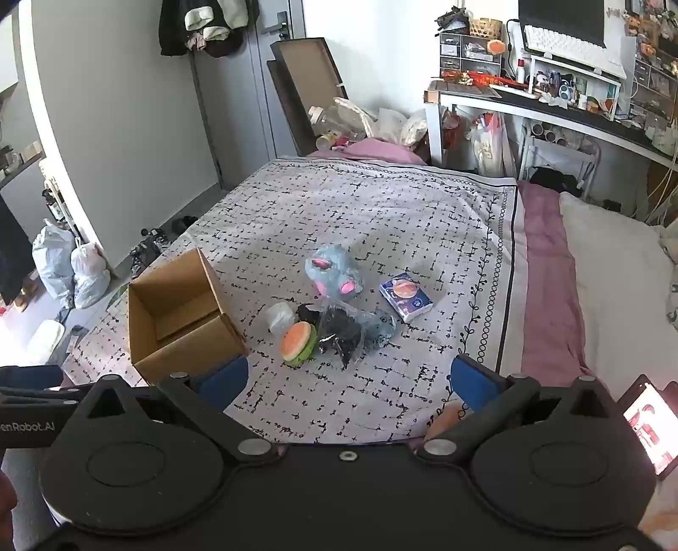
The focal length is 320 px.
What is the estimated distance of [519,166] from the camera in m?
1.049

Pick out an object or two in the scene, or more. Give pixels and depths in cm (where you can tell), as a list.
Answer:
- burger-shaped squishy (298,341): 39.9 cm
- white pillow (610,271): 49.0 cm
- phone (648,424)
- pink sheet (546,271): 48.3 cm
- blue-and-pink plush (334,273): 45.6 cm
- small tissue pack (404,296): 46.0 cm

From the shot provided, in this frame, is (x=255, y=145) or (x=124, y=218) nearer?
(x=124, y=218)

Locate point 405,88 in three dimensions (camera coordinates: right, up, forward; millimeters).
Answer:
(233, 775, 1106)

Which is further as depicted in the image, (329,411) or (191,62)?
(191,62)

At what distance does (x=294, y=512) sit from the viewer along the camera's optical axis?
4.1 cm

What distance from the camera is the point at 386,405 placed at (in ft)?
1.185

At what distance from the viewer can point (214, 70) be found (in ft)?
4.392

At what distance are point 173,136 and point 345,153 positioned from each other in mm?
1135

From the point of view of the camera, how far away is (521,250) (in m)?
0.550

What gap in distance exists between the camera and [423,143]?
1019mm

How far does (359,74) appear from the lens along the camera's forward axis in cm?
113.9

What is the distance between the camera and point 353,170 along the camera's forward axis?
838mm

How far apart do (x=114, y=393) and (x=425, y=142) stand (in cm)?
113.0

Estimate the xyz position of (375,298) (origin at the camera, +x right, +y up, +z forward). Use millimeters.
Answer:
(42, -29, 492)

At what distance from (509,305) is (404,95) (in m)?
1.036

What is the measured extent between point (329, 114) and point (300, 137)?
137 millimetres

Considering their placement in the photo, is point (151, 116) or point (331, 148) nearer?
point (331, 148)
